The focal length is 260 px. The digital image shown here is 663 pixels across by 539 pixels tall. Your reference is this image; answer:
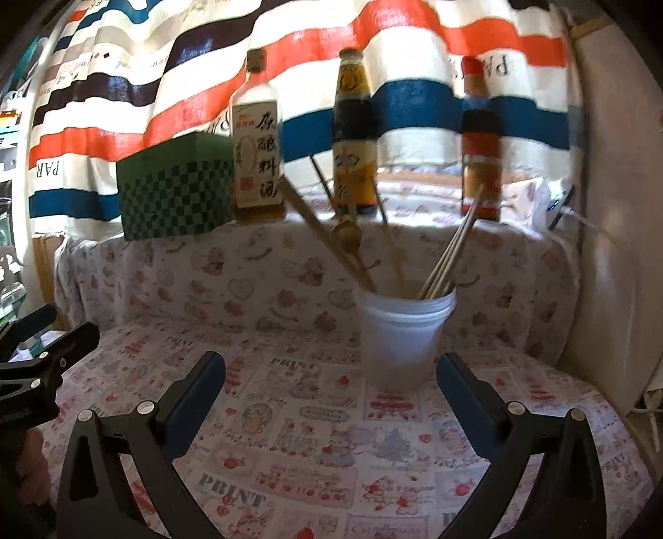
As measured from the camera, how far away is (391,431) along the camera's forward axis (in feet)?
0.603

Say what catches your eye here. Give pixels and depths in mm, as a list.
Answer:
- utensils (352,245): 215 mm
- translucent white plastic cup (404,344): 207 mm

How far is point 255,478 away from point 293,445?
0.044 m

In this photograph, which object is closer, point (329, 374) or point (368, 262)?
point (329, 374)

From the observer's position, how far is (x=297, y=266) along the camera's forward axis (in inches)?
12.07

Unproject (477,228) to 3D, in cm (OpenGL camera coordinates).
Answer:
(17.6, 6.2, -26.9)

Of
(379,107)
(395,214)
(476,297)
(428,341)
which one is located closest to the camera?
(428,341)

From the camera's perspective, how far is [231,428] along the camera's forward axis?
0.183 metres

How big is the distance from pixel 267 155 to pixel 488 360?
372 mm

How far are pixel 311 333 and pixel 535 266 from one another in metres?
0.319

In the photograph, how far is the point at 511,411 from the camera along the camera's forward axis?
5.7cm

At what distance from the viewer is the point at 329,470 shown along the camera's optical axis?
0.491 feet

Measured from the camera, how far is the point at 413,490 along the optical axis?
12.7 cm

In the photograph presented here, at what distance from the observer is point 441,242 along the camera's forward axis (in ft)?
0.901

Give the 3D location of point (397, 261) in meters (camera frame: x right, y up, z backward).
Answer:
(0.076, 0.021, -0.286)

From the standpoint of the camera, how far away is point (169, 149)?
9.55 inches

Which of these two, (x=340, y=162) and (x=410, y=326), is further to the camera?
(x=340, y=162)
